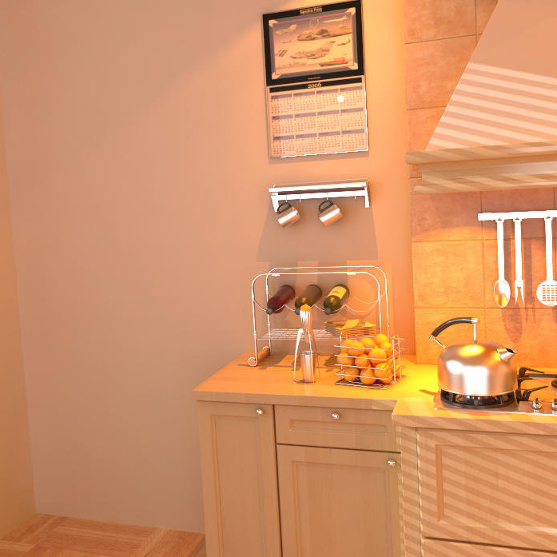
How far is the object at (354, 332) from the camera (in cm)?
281.5
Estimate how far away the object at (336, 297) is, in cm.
282.9
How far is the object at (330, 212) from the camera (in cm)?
290.7
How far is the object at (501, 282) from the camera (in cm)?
255.8
